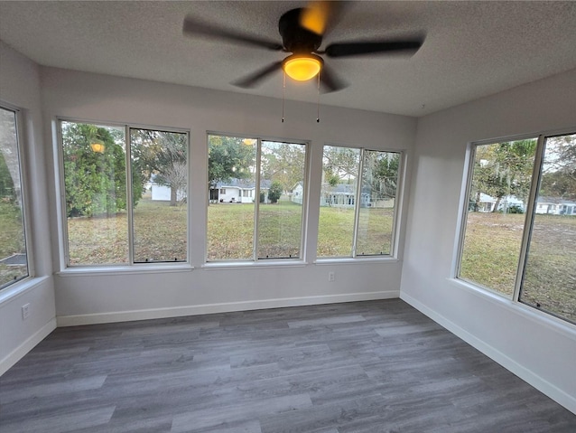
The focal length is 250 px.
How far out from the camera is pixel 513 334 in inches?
91.2

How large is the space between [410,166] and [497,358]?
237 cm

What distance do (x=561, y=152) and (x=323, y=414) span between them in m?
2.82

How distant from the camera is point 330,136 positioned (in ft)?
10.5

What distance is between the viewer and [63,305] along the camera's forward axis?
8.73ft

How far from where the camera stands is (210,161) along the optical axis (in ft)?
9.71

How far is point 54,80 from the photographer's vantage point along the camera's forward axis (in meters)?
2.39

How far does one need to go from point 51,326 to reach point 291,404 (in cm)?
255

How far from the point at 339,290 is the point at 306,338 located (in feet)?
3.49

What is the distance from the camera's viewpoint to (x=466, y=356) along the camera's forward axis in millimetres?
2483

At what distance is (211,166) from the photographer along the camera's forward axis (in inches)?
117

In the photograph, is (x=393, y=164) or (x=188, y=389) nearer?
(x=188, y=389)

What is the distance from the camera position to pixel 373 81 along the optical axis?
239cm

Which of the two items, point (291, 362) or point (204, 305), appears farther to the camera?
point (204, 305)

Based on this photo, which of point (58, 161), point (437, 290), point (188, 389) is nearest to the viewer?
point (188, 389)

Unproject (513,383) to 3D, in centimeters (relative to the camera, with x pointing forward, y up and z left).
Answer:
(215, -143, -193)

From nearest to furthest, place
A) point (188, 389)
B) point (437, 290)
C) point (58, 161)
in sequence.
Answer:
point (188, 389) → point (58, 161) → point (437, 290)

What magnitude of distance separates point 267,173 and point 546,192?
2700 mm

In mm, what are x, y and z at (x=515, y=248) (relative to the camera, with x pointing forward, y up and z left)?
(2411, -305, -2173)

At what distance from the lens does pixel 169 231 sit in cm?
295

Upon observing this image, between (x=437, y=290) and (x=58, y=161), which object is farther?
(x=437, y=290)

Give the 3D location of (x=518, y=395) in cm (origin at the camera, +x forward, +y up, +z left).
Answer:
(202, -144, -186)

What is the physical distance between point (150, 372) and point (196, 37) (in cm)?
248
